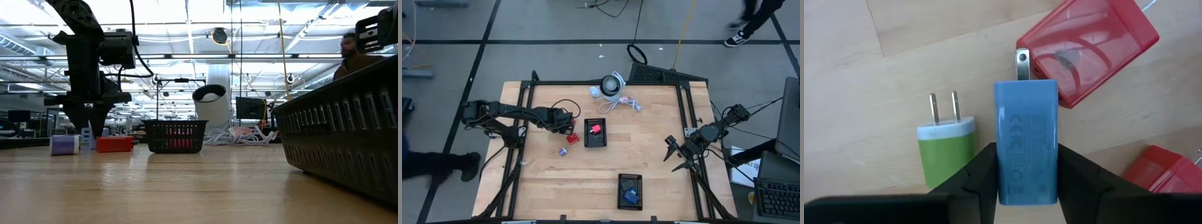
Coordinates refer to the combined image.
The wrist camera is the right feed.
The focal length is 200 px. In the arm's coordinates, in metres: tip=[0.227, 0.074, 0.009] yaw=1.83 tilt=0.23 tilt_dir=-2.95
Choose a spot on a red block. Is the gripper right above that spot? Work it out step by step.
Red block: at (1087, 46)
Spot straight below the gripper: (1023, 149)
Offset right in the image ≈ 0.029 m
Offset up in the image ≈ 0.052 m
Image right, in the arm's axes = (cos(yaw), sin(yaw)) = (cos(1.83), sin(1.83)) = (-0.256, 0.967)
Image up, in the arm's axes = (-sin(yaw), cos(yaw)) = (-0.967, -0.256)
Move = offset right × image right + offset up × image up = 0.029 × (-0.256, 0.967) + 0.052 × (-0.967, -0.256) = (-0.058, 0.015) m
Target = tip + move = (0.227, 0.074) + (-0.058, 0.015) = (0.169, 0.089) m
Distance to move = √((-0.058)² + 0.015²) = 0.060 m
Lined up (within 0.02 m)? 0.060 ≥ 0.02, so no
